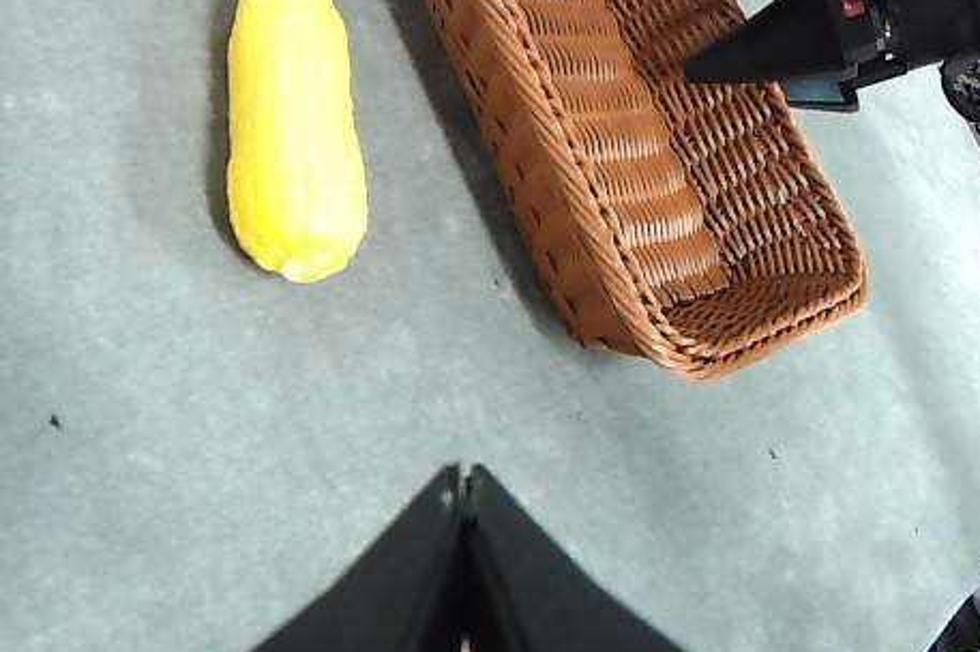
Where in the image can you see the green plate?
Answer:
Not in this picture
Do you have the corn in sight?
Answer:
Yes
